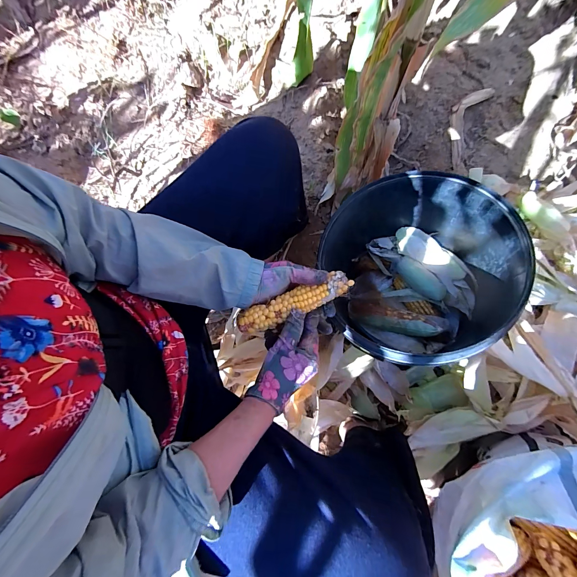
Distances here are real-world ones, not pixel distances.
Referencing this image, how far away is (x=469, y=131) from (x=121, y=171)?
3.629ft

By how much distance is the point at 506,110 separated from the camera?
0.948 metres

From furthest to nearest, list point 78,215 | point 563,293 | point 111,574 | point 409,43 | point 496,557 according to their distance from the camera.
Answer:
point 563,293 > point 409,43 > point 496,557 > point 78,215 > point 111,574

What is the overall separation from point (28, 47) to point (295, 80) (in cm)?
98.1

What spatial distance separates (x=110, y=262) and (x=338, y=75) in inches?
38.86

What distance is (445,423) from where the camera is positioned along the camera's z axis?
2.015ft

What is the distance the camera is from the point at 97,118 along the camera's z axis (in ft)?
3.150

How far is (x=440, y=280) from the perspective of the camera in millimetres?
622

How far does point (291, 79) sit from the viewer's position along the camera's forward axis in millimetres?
935

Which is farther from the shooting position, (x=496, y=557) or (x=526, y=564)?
(x=526, y=564)

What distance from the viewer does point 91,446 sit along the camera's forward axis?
170 mm

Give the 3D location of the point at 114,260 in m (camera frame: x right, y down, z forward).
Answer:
(-0.193, -0.031, 0.322)

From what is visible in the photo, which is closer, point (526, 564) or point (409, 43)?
point (409, 43)

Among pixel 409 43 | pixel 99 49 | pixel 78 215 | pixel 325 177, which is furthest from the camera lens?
pixel 99 49

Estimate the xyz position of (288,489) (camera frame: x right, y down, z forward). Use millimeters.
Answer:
(0, 226, 322)

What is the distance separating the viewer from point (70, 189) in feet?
0.924

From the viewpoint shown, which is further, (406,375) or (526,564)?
(406,375)

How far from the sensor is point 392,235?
0.667 metres

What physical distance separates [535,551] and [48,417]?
658mm

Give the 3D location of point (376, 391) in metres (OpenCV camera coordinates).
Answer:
(0.205, 0.240, 0.667)

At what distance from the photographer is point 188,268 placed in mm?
342

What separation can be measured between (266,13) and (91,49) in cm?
63.4

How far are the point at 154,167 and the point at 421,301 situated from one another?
33.78 inches
